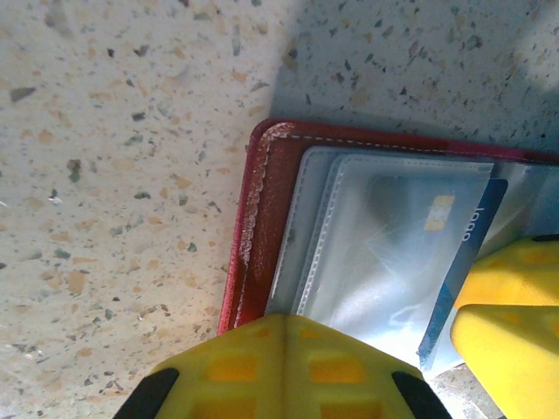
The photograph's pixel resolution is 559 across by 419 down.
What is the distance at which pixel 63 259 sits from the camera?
0.07m

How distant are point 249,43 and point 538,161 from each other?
0.366 ft

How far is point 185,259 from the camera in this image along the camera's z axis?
3.13 inches

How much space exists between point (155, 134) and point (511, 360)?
0.354ft

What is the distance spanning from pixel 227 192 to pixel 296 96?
2.6 cm

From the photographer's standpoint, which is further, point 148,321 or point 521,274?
point 521,274

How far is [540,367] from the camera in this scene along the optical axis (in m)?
0.09

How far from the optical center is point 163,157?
0.222 ft

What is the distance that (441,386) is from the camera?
178mm

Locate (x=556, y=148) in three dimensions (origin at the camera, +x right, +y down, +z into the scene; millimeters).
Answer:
(105, -23, 127)

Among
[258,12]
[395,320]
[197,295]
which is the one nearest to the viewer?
[258,12]

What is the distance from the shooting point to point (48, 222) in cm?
6.4

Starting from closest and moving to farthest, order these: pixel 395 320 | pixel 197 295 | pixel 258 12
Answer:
pixel 258 12 < pixel 197 295 < pixel 395 320

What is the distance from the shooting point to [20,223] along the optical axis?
0.06 meters

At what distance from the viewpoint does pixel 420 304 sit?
0.11 meters

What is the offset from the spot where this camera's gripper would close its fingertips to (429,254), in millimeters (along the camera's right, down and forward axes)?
(43, -21, 8)

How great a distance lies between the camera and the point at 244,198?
0.243ft

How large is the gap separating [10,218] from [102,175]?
17 millimetres

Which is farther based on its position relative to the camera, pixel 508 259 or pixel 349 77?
pixel 508 259

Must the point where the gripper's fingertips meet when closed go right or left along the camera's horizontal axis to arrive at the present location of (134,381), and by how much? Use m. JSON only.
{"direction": "left", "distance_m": 0.039}

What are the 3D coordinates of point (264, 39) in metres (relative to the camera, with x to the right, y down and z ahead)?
(-0.003, -0.033, 0.066)

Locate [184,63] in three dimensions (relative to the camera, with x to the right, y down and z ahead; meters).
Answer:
(-0.017, -0.027, 0.062)

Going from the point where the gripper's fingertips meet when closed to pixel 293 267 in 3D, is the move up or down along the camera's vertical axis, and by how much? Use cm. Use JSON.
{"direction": "up", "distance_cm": 2.0}

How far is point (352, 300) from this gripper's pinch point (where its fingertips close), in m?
0.02

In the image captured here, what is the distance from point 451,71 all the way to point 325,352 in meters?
0.08

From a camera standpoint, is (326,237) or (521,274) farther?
(521,274)
